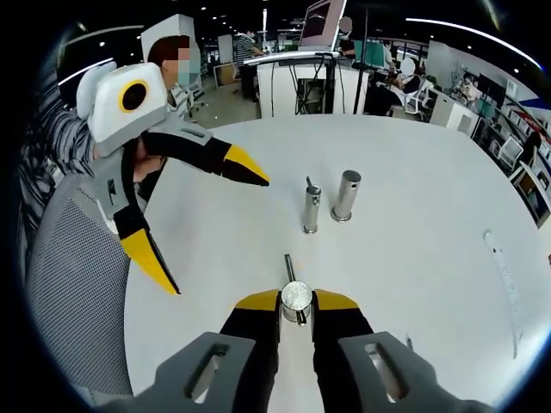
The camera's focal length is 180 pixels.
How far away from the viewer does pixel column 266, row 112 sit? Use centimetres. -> 185.4
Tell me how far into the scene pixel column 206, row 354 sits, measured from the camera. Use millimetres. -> 43
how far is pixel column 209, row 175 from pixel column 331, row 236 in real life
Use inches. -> 8.6
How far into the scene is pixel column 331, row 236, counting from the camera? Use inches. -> 8.0
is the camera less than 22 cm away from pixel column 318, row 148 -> No.
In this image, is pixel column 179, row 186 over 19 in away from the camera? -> No.
